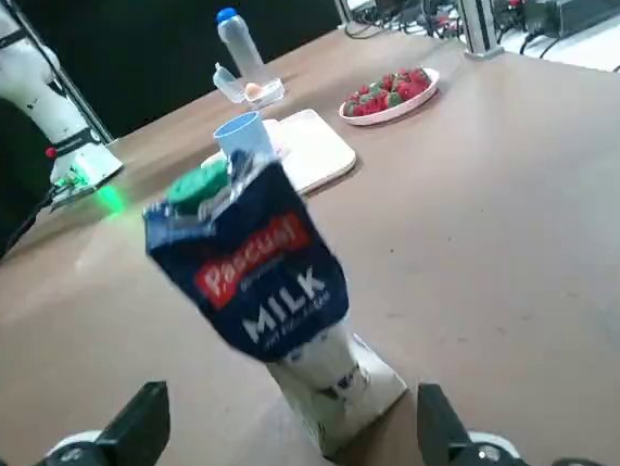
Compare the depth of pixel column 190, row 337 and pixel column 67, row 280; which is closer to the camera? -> pixel column 190, row 337
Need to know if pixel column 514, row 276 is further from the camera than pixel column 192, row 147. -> nope
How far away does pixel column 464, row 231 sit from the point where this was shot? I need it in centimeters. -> 39.2
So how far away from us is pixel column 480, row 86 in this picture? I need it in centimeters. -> 65.1
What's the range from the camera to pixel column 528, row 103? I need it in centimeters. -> 54.2
